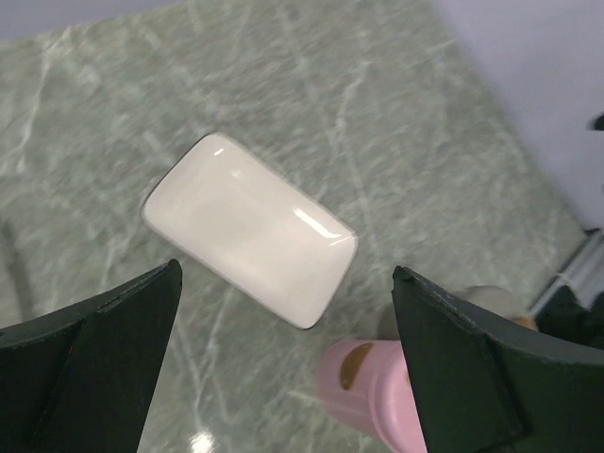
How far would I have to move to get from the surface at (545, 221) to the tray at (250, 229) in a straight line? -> 58.5 centimeters
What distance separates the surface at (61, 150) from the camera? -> 42.8 centimeters
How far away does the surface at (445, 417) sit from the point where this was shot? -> 9.4 centimeters
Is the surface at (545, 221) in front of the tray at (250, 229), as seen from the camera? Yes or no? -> no
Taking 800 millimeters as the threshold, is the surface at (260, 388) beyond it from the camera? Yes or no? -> no
